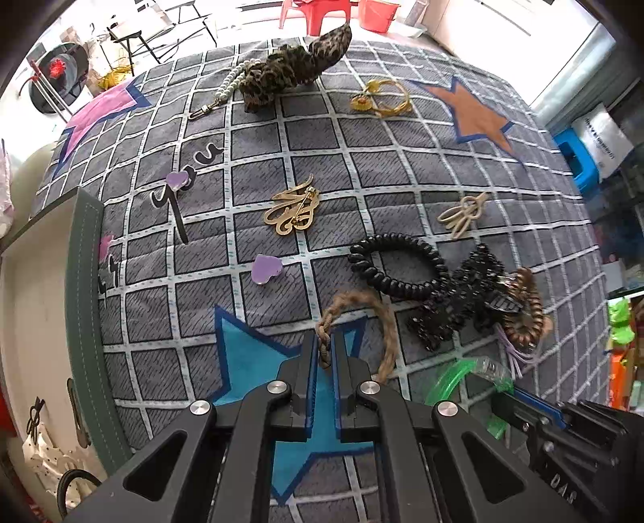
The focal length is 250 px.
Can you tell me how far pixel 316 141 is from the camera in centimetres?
16.8

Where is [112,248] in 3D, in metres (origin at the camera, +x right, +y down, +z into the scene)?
(-0.161, -0.020, 0.136)

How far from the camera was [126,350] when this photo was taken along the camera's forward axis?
0.122 m

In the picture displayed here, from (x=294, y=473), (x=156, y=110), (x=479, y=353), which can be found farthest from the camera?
(x=156, y=110)

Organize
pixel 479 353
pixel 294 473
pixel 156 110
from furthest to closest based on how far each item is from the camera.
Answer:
pixel 156 110
pixel 479 353
pixel 294 473

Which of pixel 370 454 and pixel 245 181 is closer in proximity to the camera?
pixel 370 454

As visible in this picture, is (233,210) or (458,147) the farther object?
(458,147)

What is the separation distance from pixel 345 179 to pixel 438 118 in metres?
0.136

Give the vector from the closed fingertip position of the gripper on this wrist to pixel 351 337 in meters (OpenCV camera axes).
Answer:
(0.016, 0.001, 0.009)

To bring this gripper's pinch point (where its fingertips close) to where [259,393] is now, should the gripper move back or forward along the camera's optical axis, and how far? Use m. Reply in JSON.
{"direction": "back", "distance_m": 0.058}

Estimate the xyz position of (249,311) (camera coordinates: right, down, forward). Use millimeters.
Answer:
(-43, 21, 137)

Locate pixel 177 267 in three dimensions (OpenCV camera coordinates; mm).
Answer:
(-94, -5, 139)

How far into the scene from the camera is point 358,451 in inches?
4.87

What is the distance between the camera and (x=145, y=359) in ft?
0.404

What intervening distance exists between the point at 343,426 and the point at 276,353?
3.01 inches

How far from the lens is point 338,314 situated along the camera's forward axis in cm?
14.2

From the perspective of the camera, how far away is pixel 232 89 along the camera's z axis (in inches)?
6.95

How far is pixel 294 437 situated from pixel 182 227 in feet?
0.467

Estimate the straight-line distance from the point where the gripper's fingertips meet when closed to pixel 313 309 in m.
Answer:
0.020

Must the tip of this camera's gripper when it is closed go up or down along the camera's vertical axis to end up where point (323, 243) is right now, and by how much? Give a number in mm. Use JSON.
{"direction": "up", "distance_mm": 54}

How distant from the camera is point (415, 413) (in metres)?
0.067

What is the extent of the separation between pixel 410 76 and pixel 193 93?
0.241 metres

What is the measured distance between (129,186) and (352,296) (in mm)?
196

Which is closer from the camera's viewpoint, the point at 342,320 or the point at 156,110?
the point at 342,320

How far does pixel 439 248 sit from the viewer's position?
0.518 feet

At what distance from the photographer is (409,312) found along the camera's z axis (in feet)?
0.478

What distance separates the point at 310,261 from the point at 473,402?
15.1cm
